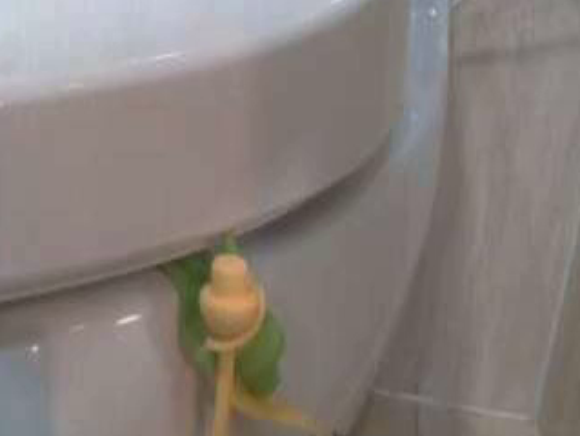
Input: Tell me how far into the scene point (526, 429) sits, measured from the camera.
Output: 80.4 cm.
Input: Tell me how far into the scene point (520, 126) sits, measured from the camera.
Output: 75.2 cm.
Input: Tell me how far into the scene point (455, 420) sits, measured from the camera.
Output: 82.6 cm.
Input: Tell me how far into the scene point (542, 102) sits, measured from the camera.
Output: 74.2 cm.
